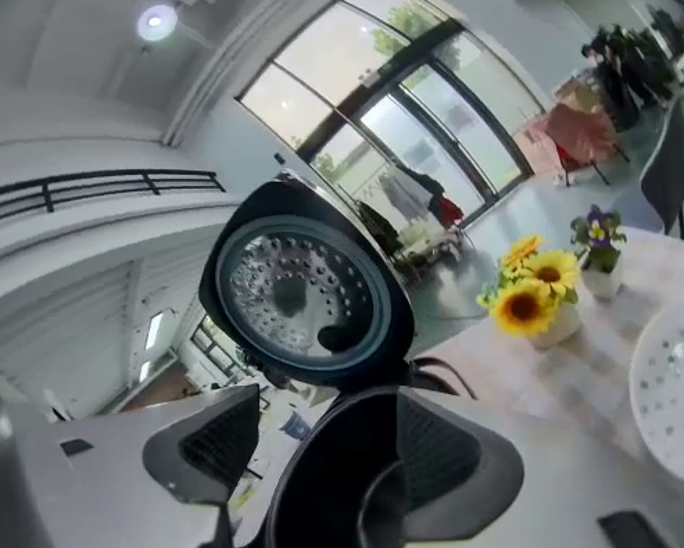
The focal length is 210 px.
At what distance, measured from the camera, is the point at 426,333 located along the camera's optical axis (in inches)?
73.38

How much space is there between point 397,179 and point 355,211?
0.758 m

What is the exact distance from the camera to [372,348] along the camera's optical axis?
0.840ft

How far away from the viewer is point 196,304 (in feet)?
14.529

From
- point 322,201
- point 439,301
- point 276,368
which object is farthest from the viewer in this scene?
point 439,301

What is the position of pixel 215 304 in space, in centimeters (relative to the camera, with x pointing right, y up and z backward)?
(-18.3, -4.3, -27.2)

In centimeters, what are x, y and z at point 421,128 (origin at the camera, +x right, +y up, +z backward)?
(118.1, 214.7, -271.1)

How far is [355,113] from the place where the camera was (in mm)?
2801

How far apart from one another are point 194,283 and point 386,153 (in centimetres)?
425.8

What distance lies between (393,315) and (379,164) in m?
3.286

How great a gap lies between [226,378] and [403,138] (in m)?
6.869

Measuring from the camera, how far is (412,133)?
2.764m

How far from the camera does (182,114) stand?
2596 millimetres

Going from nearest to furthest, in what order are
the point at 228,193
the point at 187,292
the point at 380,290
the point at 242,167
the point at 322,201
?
the point at 322,201 → the point at 380,290 → the point at 228,193 → the point at 242,167 → the point at 187,292

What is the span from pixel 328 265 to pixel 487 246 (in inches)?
102.78

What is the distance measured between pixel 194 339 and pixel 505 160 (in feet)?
25.542

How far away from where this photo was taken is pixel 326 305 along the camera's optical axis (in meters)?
0.252

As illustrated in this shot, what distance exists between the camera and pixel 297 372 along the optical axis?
0.993 ft

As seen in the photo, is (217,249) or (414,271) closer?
(217,249)

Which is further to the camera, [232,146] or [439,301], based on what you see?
[232,146]

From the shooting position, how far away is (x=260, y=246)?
225 mm

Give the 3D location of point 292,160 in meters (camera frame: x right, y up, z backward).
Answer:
(-0.752, 1.785, -3.025)

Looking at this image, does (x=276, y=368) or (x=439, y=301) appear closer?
(x=276, y=368)
